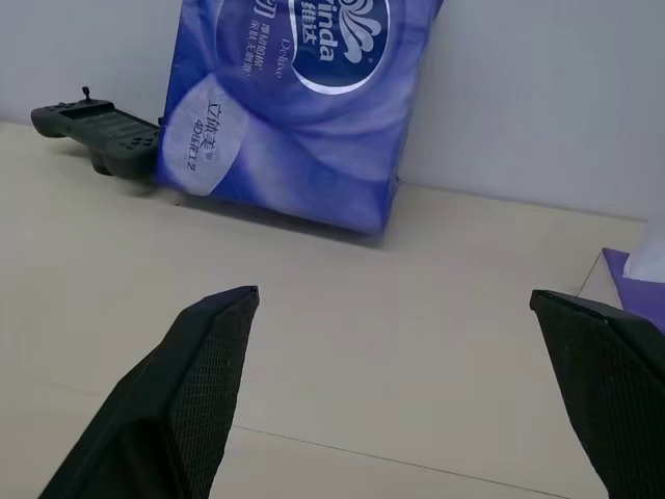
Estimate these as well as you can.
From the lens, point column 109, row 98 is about 0.550 m away.
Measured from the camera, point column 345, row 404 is 0.240 m away.
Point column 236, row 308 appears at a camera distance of 0.087 m.
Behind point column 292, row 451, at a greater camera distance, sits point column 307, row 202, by 0.181 m.
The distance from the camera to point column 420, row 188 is 0.541 m.
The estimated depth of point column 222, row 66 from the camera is 0.397 m.
